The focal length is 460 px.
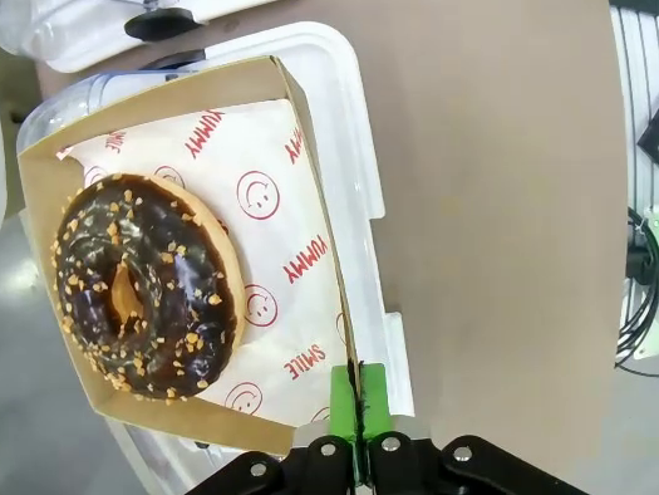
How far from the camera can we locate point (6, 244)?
5.156ft

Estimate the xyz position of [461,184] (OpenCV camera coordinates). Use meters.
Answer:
(0.122, -0.059, 0.408)

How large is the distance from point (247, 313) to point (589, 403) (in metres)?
0.50

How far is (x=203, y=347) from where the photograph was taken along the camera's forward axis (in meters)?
0.15

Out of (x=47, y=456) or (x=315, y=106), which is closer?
(x=315, y=106)

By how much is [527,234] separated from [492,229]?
37 millimetres

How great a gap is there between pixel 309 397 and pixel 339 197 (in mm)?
274

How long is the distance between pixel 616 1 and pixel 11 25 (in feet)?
2.35

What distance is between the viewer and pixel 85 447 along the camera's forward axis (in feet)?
6.37

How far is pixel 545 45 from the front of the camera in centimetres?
35.3

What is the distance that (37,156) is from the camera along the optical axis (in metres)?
0.17

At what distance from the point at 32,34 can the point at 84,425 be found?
6.700ft

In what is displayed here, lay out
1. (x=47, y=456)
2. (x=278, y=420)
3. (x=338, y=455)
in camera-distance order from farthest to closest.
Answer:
(x=47, y=456), (x=278, y=420), (x=338, y=455)

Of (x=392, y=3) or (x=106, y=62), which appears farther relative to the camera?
(x=106, y=62)

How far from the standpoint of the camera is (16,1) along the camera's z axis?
1.210 feet

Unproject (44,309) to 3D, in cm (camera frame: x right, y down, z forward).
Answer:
(-120.7, 25.6, 165.9)

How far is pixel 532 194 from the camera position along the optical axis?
1.320ft

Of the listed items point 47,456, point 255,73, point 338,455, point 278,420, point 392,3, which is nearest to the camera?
point 338,455

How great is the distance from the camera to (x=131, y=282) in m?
0.16

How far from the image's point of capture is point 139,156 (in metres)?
0.16

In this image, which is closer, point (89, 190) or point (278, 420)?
point (89, 190)

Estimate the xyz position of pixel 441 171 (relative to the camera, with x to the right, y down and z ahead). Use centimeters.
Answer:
(10.3, -7.0, 40.7)

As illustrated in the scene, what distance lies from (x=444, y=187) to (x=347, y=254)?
0.11 meters
